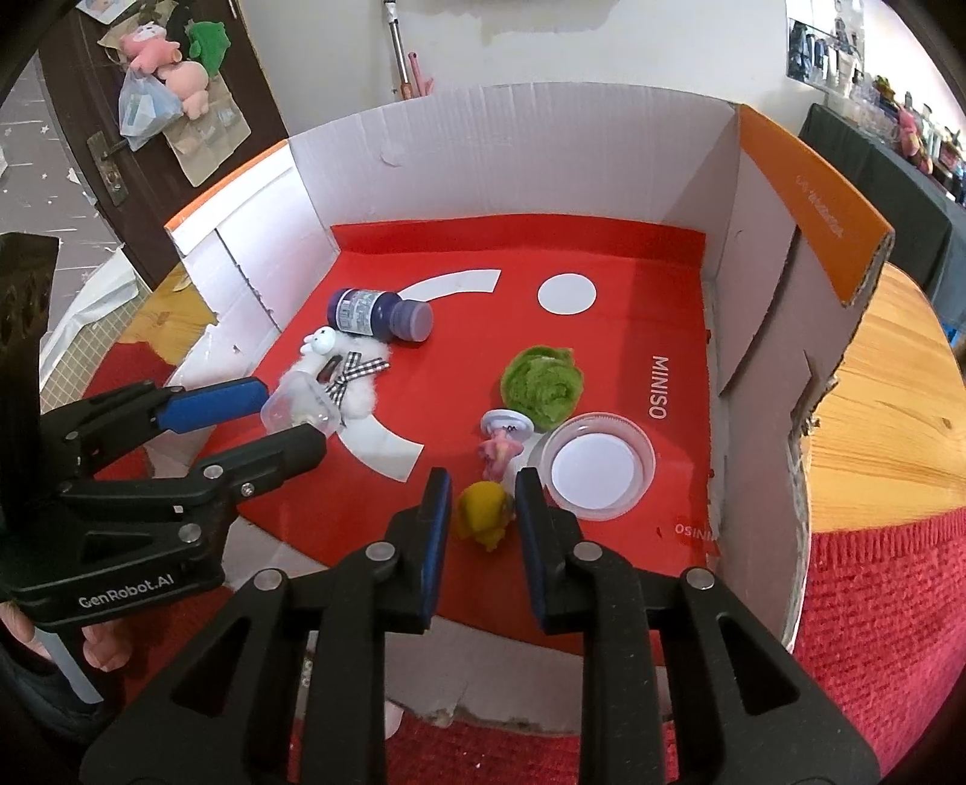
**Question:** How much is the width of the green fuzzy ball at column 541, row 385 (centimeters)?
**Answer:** 3.2 centimeters

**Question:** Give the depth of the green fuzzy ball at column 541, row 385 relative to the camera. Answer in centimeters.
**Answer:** 13.6 centimeters

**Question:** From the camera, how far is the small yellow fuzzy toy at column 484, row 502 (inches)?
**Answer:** 4.6 inches

